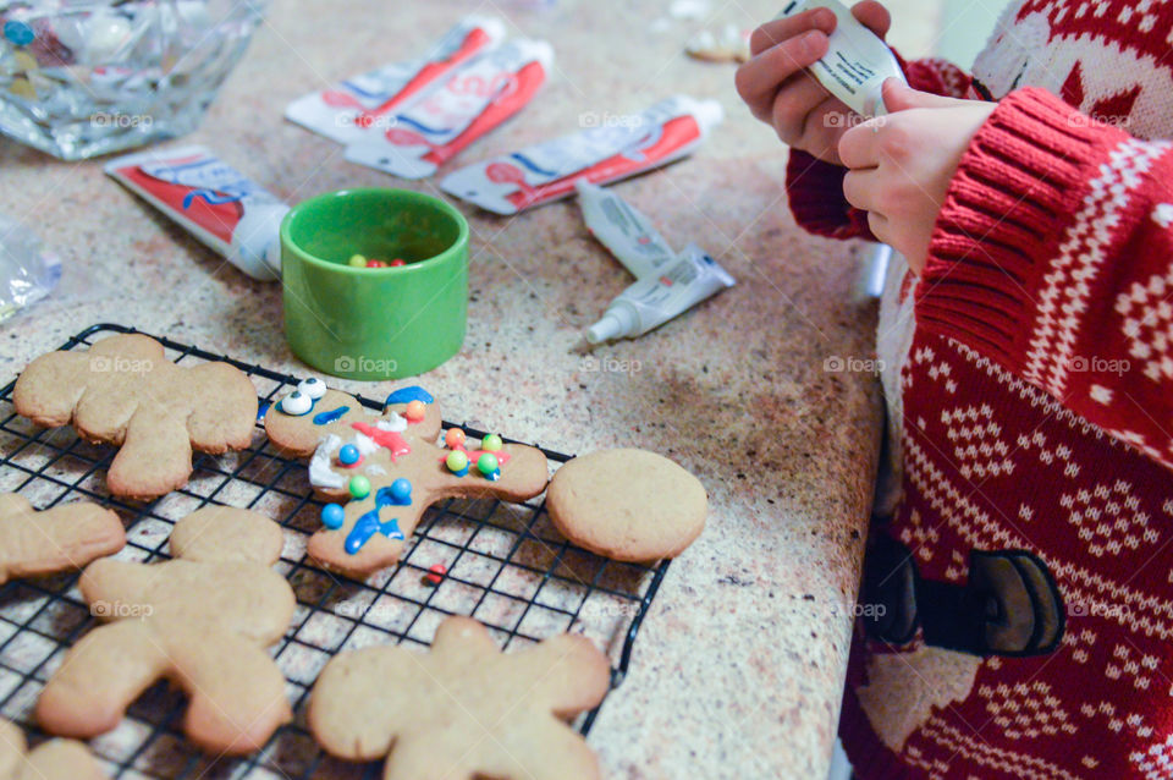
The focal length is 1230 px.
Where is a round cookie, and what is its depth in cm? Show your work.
Position in the image: (627, 505)
Endpoints: (546, 494), (705, 514)
Span in the image = sqrt((705 - 546)^2 + (514 - 494)^2) = 160 px
Real span ≈ 5.4 cm
Distance from the camera = focal length * real span / span in the image = 1230 * 5.4 / 160 = 41.5 cm
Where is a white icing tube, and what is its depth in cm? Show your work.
Position in the image: (661, 296)
Endpoints: (587, 339), (719, 265)
Span in the image = sqrt((719 - 587)^2 + (339 - 265)^2) = 151 px
Real span ≈ 6.7 cm
Distance from the camera = focal length * real span / span in the image = 1230 * 6.7 / 151 = 54.6 cm
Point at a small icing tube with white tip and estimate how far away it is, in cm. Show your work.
Position in the image: (587, 157)
Endpoints: (445, 191), (723, 113)
Span in the image = sqrt((723 - 445)^2 + (191 - 113)^2) = 289 px
Real span ≈ 15.3 cm
Distance from the camera = focal length * real span / span in the image = 1230 * 15.3 / 289 = 65.1 cm
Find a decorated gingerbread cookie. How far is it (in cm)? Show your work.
Position in the image: (390, 470)
Endpoints: (273, 443), (544, 482)
Span in the image = sqrt((544 - 273)^2 + (482 - 443)^2) = 274 px
Real span ≈ 9.4 cm
Distance from the camera = focal length * real span / span in the image = 1230 * 9.4 / 274 = 42.2 cm
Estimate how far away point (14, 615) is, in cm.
38.0
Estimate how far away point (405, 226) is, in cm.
50.6
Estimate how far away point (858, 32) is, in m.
0.479
